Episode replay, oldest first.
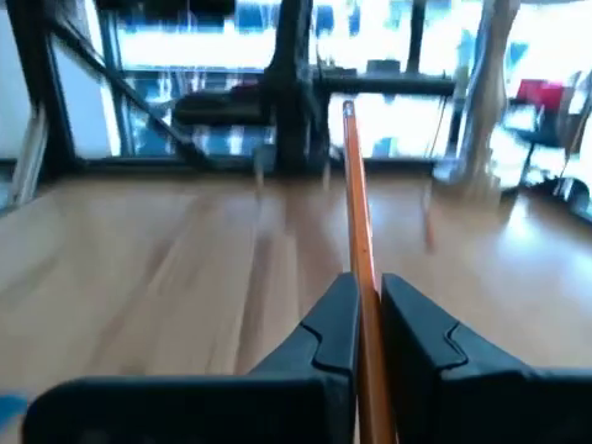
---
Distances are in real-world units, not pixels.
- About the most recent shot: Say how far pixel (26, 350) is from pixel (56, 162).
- Measured point to point, pixel (26, 350) and pixel (56, 162) are 42.8cm apart.
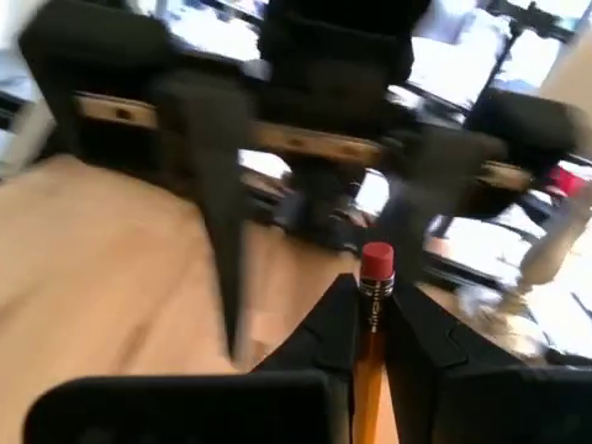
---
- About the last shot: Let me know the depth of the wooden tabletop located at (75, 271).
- The wooden tabletop located at (75, 271) is at a depth of 39.0cm.
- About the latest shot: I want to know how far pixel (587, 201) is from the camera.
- In camera coordinates, pixel (587, 201) has a depth of 43.0cm.
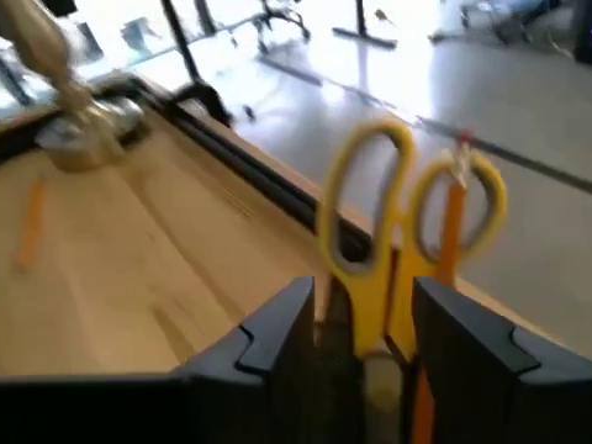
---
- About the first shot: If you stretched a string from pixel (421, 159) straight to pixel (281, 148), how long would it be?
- The segment joining pixel (421, 159) and pixel (281, 148) has a length of 25.2cm.
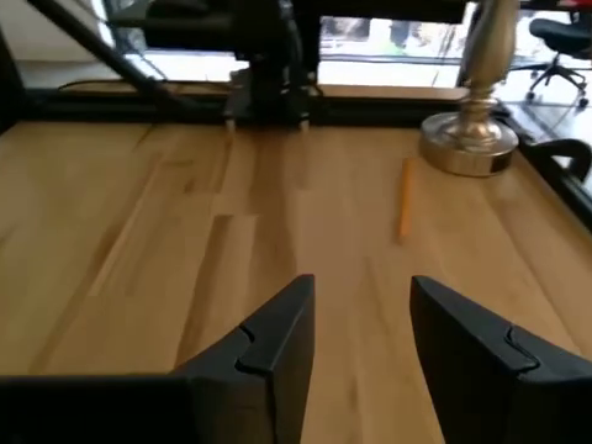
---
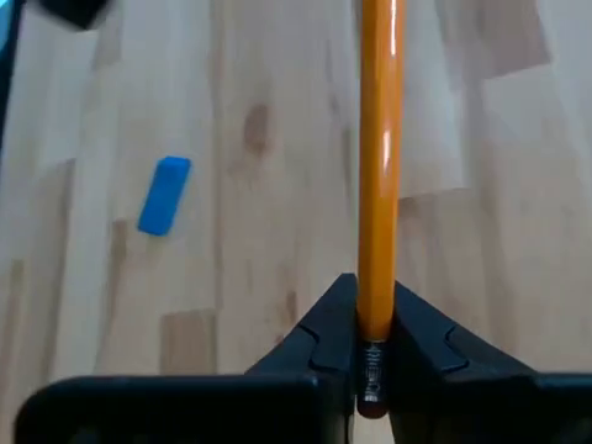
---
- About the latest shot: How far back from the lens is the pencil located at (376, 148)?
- The z-distance from the camera to the pencil located at (376, 148) is 7.1cm.
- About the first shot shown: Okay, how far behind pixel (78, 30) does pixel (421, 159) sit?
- From the camera, pixel (421, 159) is more distant than pixel (78, 30) by 10.5cm.
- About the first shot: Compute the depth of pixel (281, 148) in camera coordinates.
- As far as I can tell, pixel (281, 148) is 65.4cm from the camera.
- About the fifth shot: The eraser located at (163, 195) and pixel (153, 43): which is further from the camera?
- Seen from the camera, of the eraser located at (163, 195) and pixel (153, 43) the further one is pixel (153, 43).
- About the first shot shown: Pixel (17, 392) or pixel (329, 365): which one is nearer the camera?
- Comparing pixel (17, 392) with pixel (329, 365), the nearer to the camera is pixel (329, 365).
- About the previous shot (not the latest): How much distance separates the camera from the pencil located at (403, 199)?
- The pencil located at (403, 199) lies at roughly 44.8cm from the camera.
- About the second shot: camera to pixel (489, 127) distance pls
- The camera sees pixel (489, 127) at a depth of 14.7cm.
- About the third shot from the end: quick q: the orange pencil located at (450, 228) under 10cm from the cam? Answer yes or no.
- No.
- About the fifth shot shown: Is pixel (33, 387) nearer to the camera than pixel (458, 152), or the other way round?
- From the camera's viewpoint, the closer of pixel (458, 152) and pixel (33, 387) is pixel (458, 152).
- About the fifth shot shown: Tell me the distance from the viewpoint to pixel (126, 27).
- The scene depth at pixel (126, 27) is 31.2cm.
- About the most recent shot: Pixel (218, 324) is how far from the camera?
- Relative to the camera, pixel (218, 324) sits at a depth of 21.3cm.
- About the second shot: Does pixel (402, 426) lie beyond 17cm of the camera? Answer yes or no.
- No.
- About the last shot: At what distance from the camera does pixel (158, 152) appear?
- Looking through the camera, pixel (158, 152) is about 26.4cm away.
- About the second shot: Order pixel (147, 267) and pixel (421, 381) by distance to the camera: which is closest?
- Looking at pixel (147, 267) and pixel (421, 381), what sits nearer the lens is pixel (421, 381).
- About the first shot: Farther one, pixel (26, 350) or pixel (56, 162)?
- When pixel (26, 350) and pixel (56, 162) are compared by camera distance, the farther is pixel (56, 162).
